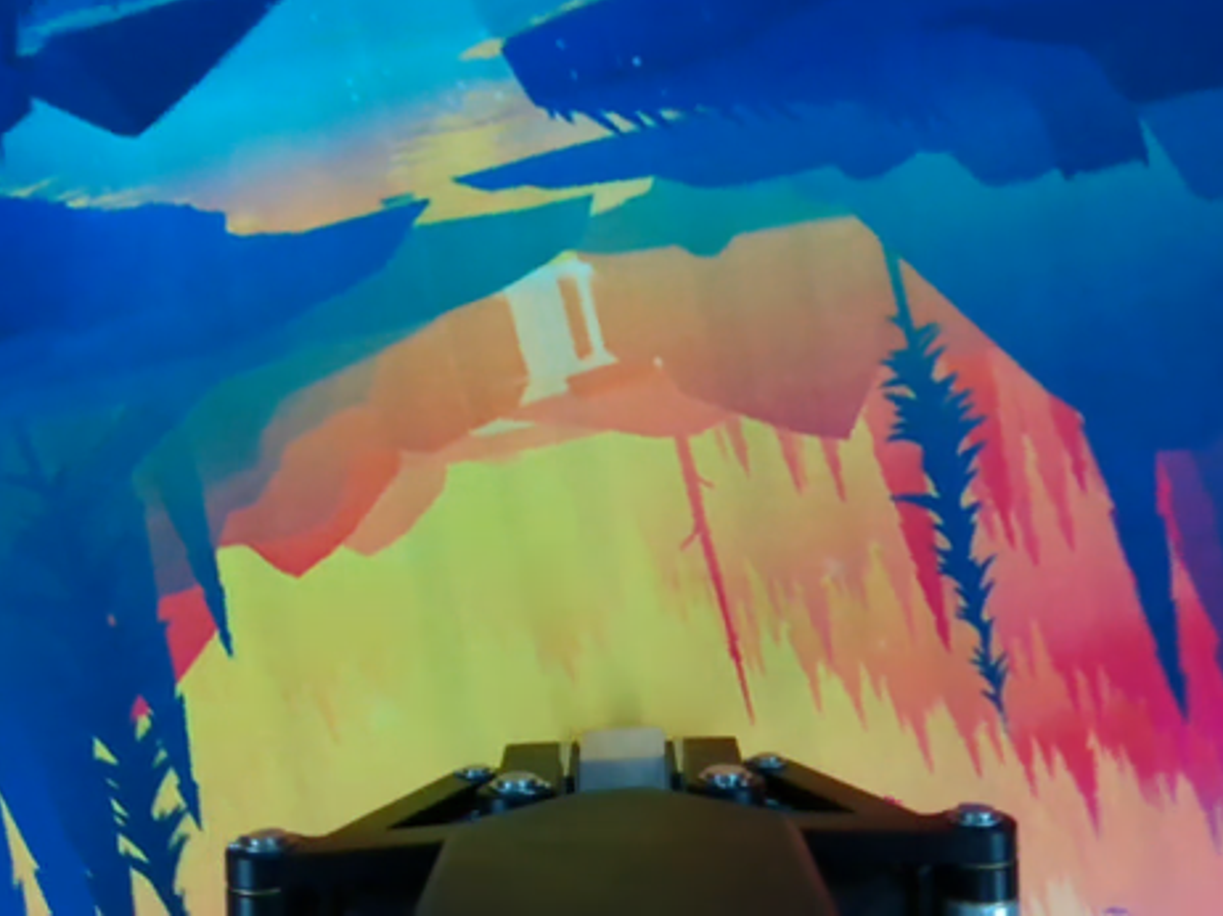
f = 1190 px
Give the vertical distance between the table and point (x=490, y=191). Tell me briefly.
Its height is 0.0cm.
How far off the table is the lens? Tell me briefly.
It's 28.6cm up.
